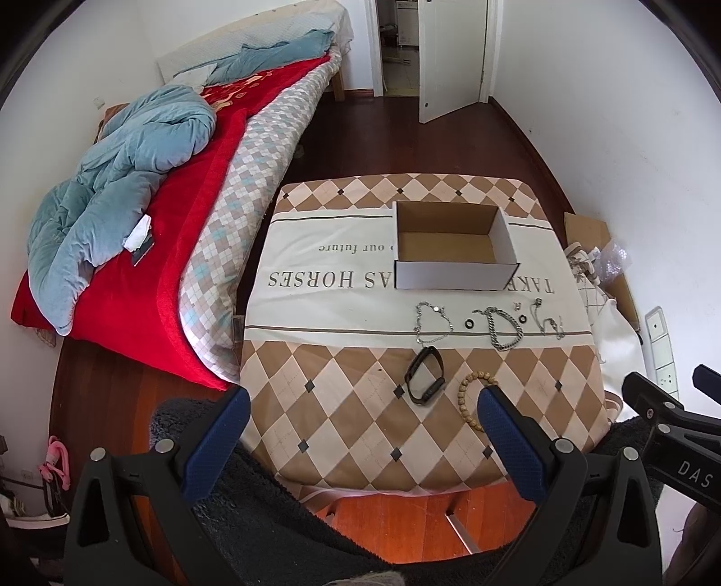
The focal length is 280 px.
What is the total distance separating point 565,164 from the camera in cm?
93.7

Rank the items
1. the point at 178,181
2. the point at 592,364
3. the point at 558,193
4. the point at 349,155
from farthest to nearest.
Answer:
1. the point at 349,155
2. the point at 558,193
3. the point at 178,181
4. the point at 592,364

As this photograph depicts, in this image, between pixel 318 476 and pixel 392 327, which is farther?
pixel 392 327

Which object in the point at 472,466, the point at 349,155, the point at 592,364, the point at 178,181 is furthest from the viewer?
the point at 349,155

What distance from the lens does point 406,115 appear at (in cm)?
154.4

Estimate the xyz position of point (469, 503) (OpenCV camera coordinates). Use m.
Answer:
(0.302, 0.557, 0.591)

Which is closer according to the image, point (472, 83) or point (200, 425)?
point (200, 425)

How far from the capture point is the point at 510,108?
4.448 feet

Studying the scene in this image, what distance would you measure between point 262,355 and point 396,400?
0.658ft

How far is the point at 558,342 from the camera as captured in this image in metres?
0.35

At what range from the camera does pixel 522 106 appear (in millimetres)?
1186

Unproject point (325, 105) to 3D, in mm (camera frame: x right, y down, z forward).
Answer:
(-293, -1568, 1733)

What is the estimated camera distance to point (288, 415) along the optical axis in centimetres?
34.2

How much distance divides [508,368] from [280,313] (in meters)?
0.35

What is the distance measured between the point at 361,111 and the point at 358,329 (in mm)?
1867

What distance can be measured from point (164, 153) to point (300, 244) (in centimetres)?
53.0

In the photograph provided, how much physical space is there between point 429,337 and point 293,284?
9.03 inches

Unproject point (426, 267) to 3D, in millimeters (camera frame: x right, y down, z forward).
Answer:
(86, -51, 364)

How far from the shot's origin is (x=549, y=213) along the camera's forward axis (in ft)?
3.45

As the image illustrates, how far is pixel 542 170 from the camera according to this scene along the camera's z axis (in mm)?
1156

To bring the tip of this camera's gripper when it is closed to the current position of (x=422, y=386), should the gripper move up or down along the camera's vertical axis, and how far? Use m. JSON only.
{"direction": "down", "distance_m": 0.070}

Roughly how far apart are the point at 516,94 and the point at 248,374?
208.4 centimetres

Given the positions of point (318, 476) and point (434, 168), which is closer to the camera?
point (318, 476)

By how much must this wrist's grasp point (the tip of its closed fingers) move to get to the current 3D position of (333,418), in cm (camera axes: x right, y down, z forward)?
(-3.8, 11.2, 20.8)

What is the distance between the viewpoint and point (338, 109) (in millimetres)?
1665

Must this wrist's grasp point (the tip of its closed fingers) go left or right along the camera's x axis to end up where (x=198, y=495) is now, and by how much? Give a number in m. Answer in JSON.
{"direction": "left", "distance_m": 0.048}

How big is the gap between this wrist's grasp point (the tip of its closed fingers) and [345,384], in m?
0.24
